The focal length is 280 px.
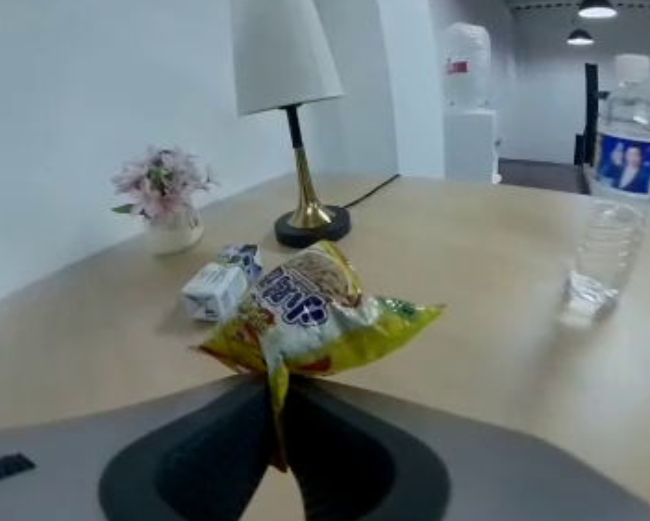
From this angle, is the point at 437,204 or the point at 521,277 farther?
the point at 437,204

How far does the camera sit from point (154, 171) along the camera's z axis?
39.4 cm

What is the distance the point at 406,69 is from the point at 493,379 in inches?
43.79

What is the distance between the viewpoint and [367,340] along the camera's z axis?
10.6 centimetres

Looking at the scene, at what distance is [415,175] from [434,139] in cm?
26.8

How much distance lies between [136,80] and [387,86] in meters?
0.796

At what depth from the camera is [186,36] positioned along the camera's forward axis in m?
0.547

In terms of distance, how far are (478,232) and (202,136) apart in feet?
2.271

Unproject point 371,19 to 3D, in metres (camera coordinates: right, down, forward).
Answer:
(0.186, -0.815, 0.765)

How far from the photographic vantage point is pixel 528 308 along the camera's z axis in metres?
0.252

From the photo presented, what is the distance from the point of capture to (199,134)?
2.169 feet

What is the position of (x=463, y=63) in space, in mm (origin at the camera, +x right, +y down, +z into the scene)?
(757, -997, 1204)

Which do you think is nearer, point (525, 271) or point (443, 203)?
point (525, 271)

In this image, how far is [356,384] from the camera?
214 millimetres

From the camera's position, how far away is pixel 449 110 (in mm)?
1356

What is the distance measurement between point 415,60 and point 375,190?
31.53 inches

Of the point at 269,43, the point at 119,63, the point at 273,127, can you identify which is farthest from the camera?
the point at 273,127

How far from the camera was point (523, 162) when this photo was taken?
3.264 meters

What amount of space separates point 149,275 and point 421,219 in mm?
465

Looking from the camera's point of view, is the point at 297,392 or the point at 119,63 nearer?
the point at 297,392

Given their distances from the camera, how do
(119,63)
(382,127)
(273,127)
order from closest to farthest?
(119,63), (273,127), (382,127)

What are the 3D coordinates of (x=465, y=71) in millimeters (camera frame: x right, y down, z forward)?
(766, -960, 1218)

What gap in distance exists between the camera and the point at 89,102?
17.14 inches
